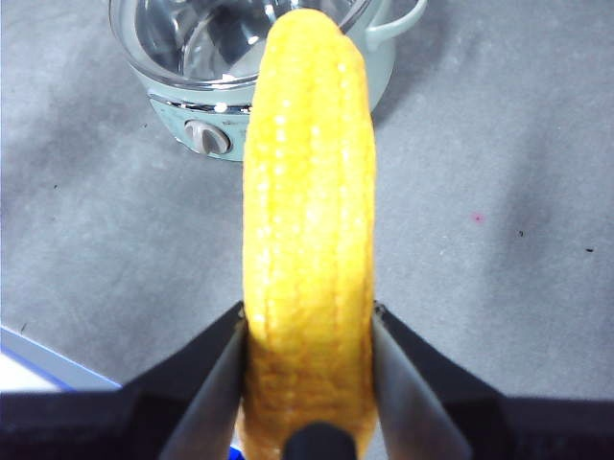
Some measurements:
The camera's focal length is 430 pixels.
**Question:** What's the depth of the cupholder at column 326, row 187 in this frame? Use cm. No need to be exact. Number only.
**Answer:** cupholder not visible

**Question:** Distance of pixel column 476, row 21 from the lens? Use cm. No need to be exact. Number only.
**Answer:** 46

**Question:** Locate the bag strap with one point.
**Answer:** not found

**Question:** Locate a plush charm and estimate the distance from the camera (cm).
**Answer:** not visible

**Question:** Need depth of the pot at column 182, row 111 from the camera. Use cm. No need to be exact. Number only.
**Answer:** 35

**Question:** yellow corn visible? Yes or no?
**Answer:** yes

